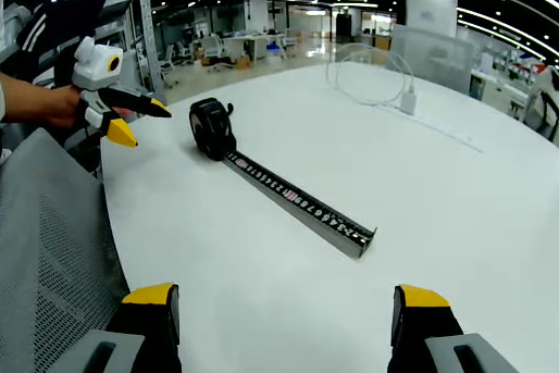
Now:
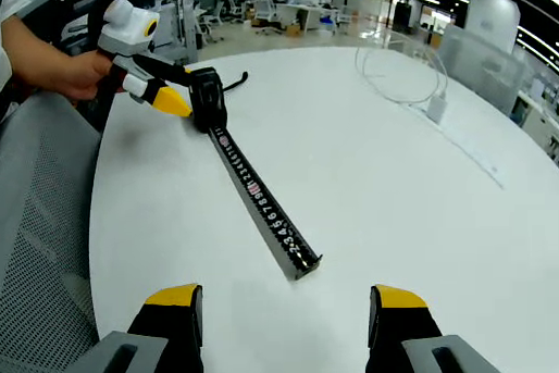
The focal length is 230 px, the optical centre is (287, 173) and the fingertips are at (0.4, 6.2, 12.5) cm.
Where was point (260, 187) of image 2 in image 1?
[297, 193]
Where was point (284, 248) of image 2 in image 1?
[342, 234]
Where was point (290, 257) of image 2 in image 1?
[351, 239]
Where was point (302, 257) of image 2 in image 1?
[358, 236]
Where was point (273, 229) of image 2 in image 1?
[325, 223]
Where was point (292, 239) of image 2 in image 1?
[344, 226]
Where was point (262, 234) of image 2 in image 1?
[314, 230]
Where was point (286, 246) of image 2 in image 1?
[342, 232]
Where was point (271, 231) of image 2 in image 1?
[324, 224]
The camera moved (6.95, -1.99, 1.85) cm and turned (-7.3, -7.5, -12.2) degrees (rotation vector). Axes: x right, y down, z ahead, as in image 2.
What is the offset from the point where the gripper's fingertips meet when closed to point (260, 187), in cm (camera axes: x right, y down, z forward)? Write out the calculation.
Same point in image 1: (297, 193)
Lens distortion: small
Without the rotation = (297, 193) rotated by (7.3, 7.5, 12.2) degrees = (326, 169)
Shift in x = 326 − 260 = 66 px
Pixels from centre = 326 − 287 = 39 px
Depth = (focal length × move right − pixels from centre × move ahead) ÷ shift = (230 × 6.95 − 39 × 1.85) ÷ 66 = (1598.5 − 72.15) ÷ 66 = 1526.35 ÷ 66 = 23.1 cm
Right of the camera = (x − centre x) × depth ÷ focal length = (260 − 287) × 23.1 ÷ 230 = -2.7 cm
Down from the camera = (y − centre y) × depth ÷ focal length = (187 − 173) × 23.1 ÷ 230 = 1.4 cm
From the fingertips = (right, down, depth) − fingertips = (-2.7, 1.4, 23.1) − (0.4, 6.2, 12.5) = (-3.1, -4.8, 10.6) cm
Between the fingers? no
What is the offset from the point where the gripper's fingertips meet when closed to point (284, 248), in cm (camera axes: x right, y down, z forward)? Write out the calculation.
Same point in image 1: (342, 234)
Lens distortion: small
Without the rotation = (342, 234) rotated by (7.3, 7.5, 12.2) degrees = (361, 219)
Shift in x = 361 − 284 = 77 px
Pixels from centre = 361 − 287 = 74 px
Depth = (focal length × move right − pixels from centre × move ahead) ÷ shift = (230 × 6.95 − 74 × 1.85) ÷ 77 = (1598.5 − 136.9) ÷ 77 = 1461.6 ÷ 77 = 19.0 cm
Right of the camera ≈ -0.3 cm
Down from the camera ≈ 6.5 cm
From the fingertips = (right, down, depth) − fingertips = (-0.3, 6.5, 19.0) − (0.4, 6.2, 12.5) = (-0.7, 0.3, 6.5) cm
Between the fingers? no
